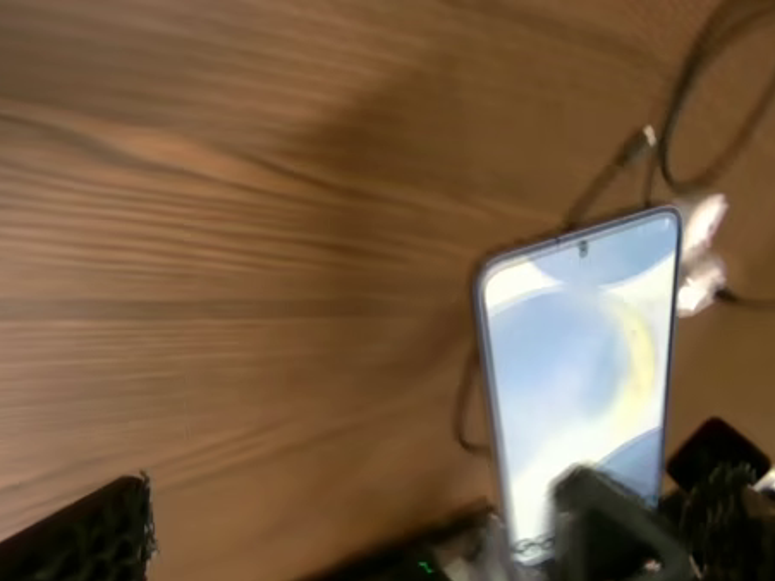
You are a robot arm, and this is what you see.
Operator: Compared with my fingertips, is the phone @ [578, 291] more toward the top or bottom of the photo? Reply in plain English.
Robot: The phone @ [578, 291] is nearer the top of the photo than the fingertips.
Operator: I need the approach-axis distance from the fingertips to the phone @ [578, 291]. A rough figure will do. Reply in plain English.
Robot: The gripper's remaining advance to be level with the phone @ [578, 291] is 10 cm.
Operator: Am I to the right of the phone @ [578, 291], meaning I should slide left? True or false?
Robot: False
